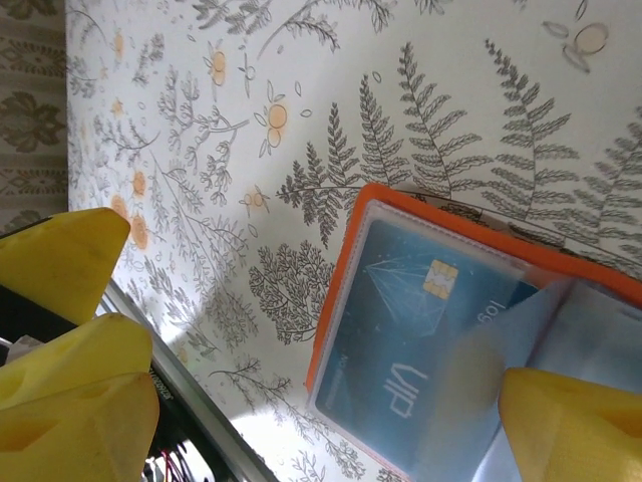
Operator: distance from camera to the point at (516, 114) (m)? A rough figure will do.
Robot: Maybe 0.12 m.
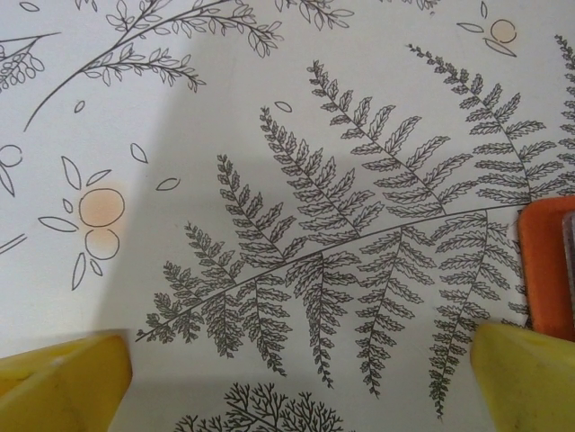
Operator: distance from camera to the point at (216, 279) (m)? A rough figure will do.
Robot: Maybe 0.10 m.
